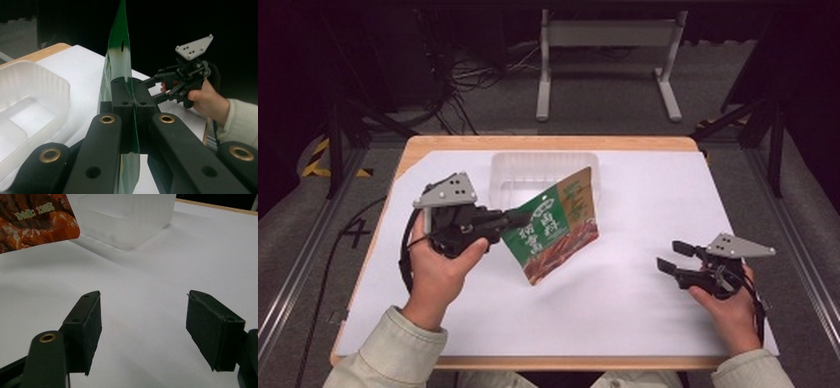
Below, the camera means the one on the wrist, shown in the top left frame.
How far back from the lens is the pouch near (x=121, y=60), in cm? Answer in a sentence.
The camera is separated from the pouch near (x=121, y=60) by 12.3 cm.
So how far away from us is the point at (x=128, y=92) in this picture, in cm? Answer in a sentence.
From the viewpoint of this photo, the point at (x=128, y=92) is 10.1 cm away.
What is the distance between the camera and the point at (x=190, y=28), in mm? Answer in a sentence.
In camera coordinates, the point at (x=190, y=28) has a depth of 1058 mm.
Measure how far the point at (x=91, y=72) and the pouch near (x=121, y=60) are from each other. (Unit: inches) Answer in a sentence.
A string stretched from the point at (x=91, y=72) to the pouch near (x=121, y=60) would measure 17.3 in.
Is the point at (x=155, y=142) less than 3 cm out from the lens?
No.
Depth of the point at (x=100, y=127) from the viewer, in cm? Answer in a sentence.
The range from the camera to the point at (x=100, y=127) is 7.1 cm.
